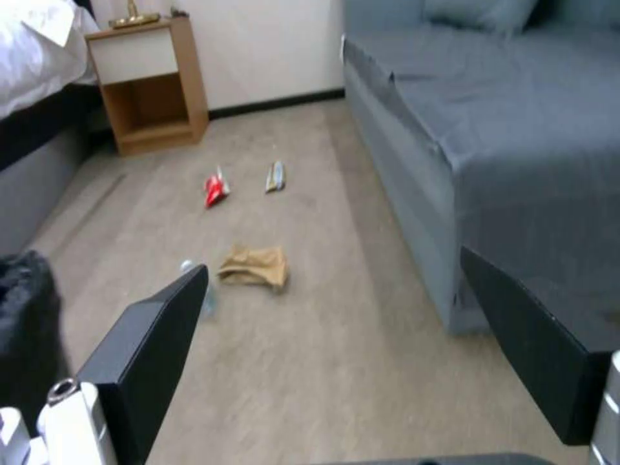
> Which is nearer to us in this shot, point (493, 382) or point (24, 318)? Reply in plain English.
Of point (493, 382) and point (24, 318), the shallower in depth is point (24, 318).
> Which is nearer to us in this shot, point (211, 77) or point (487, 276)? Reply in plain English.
Of point (211, 77) and point (487, 276), the shallower in depth is point (487, 276).
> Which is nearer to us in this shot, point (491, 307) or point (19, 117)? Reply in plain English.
Of point (491, 307) and point (19, 117), the shallower in depth is point (491, 307).
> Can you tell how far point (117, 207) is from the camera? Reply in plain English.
Point (117, 207) lies at roughly 48 inches from the camera.
